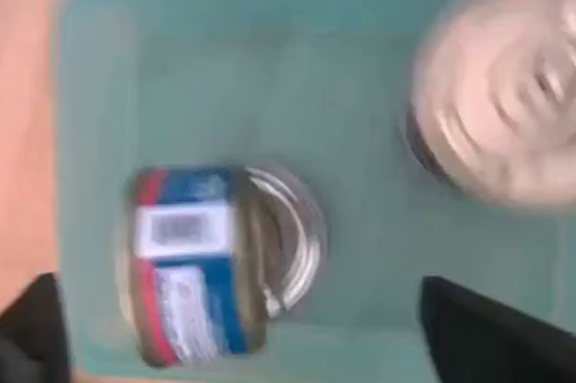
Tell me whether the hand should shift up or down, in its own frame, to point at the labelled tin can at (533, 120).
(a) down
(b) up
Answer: b
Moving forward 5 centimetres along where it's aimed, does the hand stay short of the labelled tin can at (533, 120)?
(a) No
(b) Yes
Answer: b
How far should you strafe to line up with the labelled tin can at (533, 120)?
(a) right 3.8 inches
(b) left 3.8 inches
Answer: a
